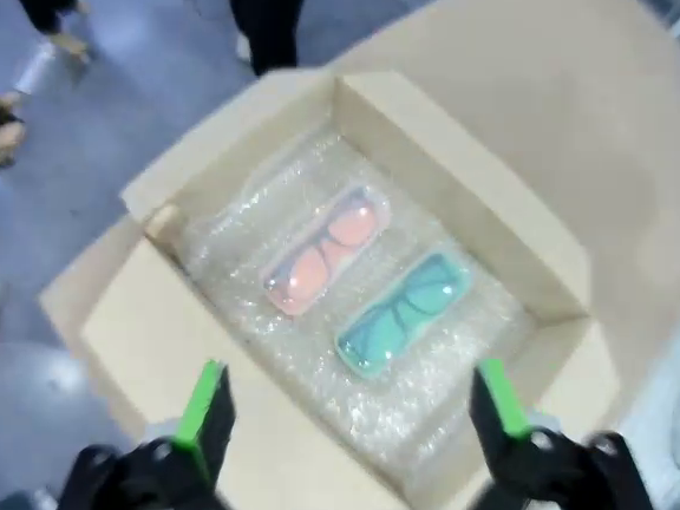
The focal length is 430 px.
Euclidean distance the spot at [573, 58] to the spot at [121, 34] (cm) = 180.7
the spot at [528, 10] distance to camera (cm) = 60.2
depth at the spot at [121, 34] (cm) = 156.4
the spot at [573, 58] depth beyond the spot at [206, 339] (cm) = 23.3
the spot at [7, 66] camera depth (cm) = 148.3
distance between the spot at [262, 499] and the spot at [566, 145] (cm) = 56.1
viewer distance to the spot at [262, 499] (cm) = 31.7
